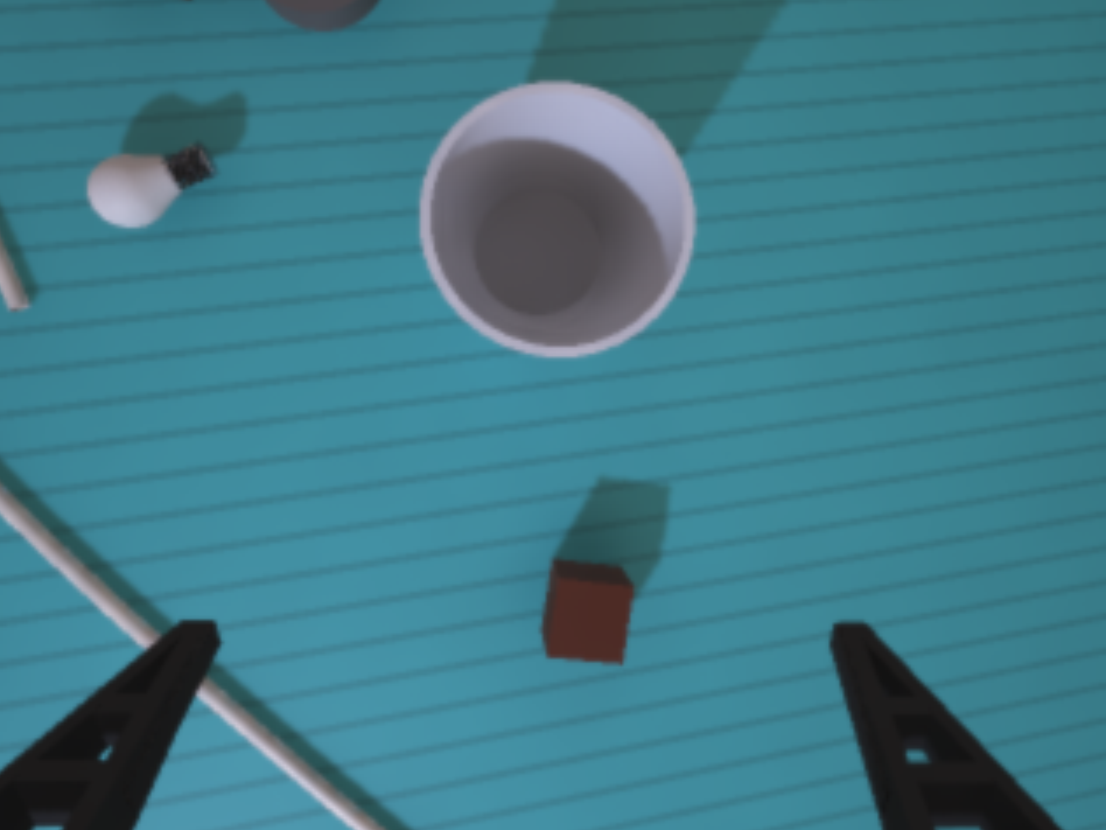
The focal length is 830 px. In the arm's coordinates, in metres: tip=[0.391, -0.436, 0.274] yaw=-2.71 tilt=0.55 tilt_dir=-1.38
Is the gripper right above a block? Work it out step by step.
Block: pixel (586, 611)
Where the gripper would land: (498, 461)
Error right in the picture ≈ 0.033 m
Error up in the picture ≈ -0.051 m
Picture right, in the arm's axes = (cos(yaw), sin(yaw)) = (cos(-2.71), sin(-2.71)) = (-0.908, -0.418)
Picture up, in the arm's axes = (-sin(yaw), cos(yaw)) = (0.418, -0.908)
Move = error right × picture right + error up × picture up = 0.033 × (-0.908, -0.418) + (-0.051) × (0.418, -0.908) = (-0.051, 0.033) m
Goal = tip + move = (0.391, -0.436) + (-0.051, 0.033) = (0.340, -0.403) m
Distance to move = √((-0.051)² + 0.033²) = 0.061 m
Lined up (within 0.02 m)? 0.061 ≥ 0.02, so no
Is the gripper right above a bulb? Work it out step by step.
Bulb: pixel (145, 183)
Where the gripper would land: (498, 461)
Error right in the picture ≈ -0.127 m
Error up in the picture ≈ 0.102 m
Picture right, in the arm's axes = (cos(yaw), sin(yaw)) = (cos(-2.71), sin(-2.71)) = (-0.908, -0.418)
Picture up, in the arm's axes = (-sin(yaw), cos(yaw)) = (0.418, -0.908)
Move = error right × picture right + error up × picture up = -0.127 × (-0.908, -0.418) + 0.102 × (0.418, -0.908) = (0.158, -0.040) m
Goal = tip + move = (0.391, -0.436) + (0.158, -0.040) = (0.549, -0.476) m
Distance to move = √(0.158² + (-0.040)²) = 0.163 m
Lined up (within 0.02 m)? 0.163 ≥ 0.02, so no
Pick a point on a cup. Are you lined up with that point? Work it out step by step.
Cup: pixel (558, 218)
Where the gripper would land: (498, 461)
Error right in the picture ≈ 0.022 m
Error up in the picture ≈ 0.098 m
Picture right, in the arm's axes = (cos(yaw), sin(yaw)) = (cos(-2.71), sin(-2.71)) = (-0.908, -0.418)
Picture up, in the arm's axes = (-sin(yaw), cos(yaw)) = (0.418, -0.908)
Move = error right × picture right + error up × picture up = 0.022 × (-0.908, -0.418) + 0.098 × (0.418, -0.908) = (0.021, -0.098) m
Goal = tip + move = (0.391, -0.436) + (0.021, -0.098) = (0.412, -0.534) m
Distance to move = √(0.021² + (-0.098)²) = 0.100 m
Lined up (within 0.02 m)? 0.100 ≥ 0.02, so no
